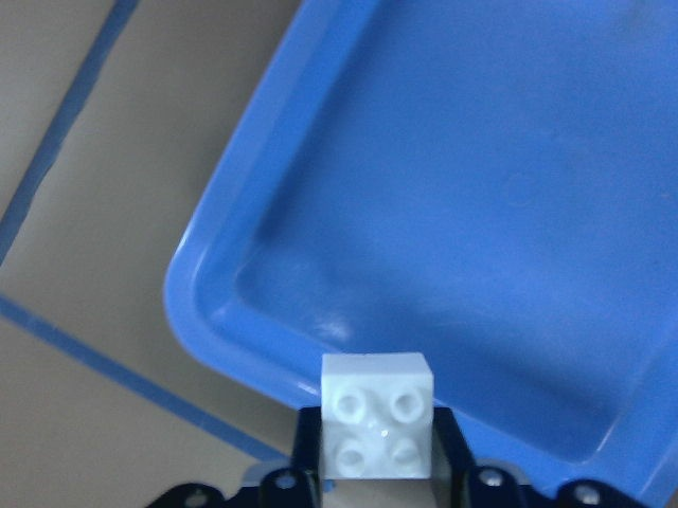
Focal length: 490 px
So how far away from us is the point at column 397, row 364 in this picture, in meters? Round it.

Maybe 0.15 meters.

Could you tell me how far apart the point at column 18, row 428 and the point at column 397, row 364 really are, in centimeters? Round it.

I get 22 centimeters.

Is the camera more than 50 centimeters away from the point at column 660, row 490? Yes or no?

no

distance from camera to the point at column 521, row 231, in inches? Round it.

I'd say 9 inches.

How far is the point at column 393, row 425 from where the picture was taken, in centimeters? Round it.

14 centimeters from the camera.

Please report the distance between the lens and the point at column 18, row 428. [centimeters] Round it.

Somewhere near 25 centimeters.

